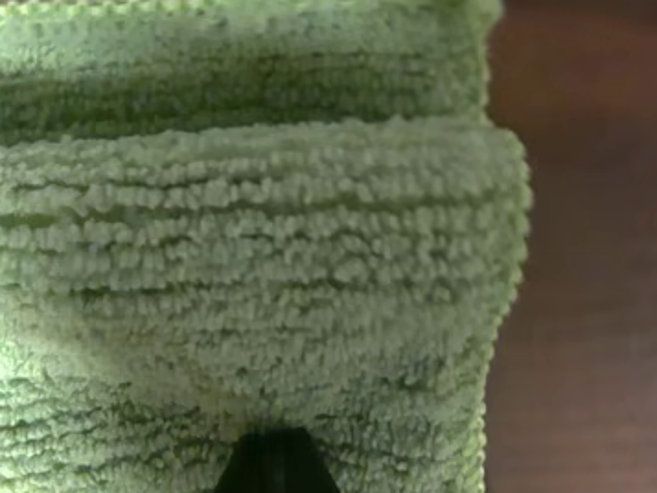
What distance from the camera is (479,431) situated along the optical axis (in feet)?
0.309

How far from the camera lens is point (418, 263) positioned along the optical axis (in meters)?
0.082

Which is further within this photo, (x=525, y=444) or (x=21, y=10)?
(x=525, y=444)

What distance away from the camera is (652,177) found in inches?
3.66

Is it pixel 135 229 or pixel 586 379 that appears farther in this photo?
pixel 586 379

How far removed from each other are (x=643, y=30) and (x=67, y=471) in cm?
10.7

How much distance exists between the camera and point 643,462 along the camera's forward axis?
10.4cm

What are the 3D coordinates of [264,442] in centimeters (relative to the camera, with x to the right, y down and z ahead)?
(-1.0, 2.9, 8.6)

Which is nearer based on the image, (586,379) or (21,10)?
(21,10)

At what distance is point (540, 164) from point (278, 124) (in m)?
0.039

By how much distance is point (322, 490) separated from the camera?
7.2cm

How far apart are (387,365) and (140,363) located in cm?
3.6

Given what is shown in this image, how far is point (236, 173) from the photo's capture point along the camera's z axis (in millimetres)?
78

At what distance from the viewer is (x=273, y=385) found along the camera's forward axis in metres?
0.086

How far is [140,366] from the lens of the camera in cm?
8.3

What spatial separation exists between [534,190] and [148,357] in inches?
2.42

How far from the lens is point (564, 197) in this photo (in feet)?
0.302

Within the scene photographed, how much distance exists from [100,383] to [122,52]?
1.89 inches

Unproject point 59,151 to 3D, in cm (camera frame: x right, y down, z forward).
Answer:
(-3.6, -1.3, 7.8)

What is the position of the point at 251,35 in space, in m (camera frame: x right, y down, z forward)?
(-0.011, -0.028, 0.080)

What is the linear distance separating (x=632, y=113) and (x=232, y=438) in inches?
2.99
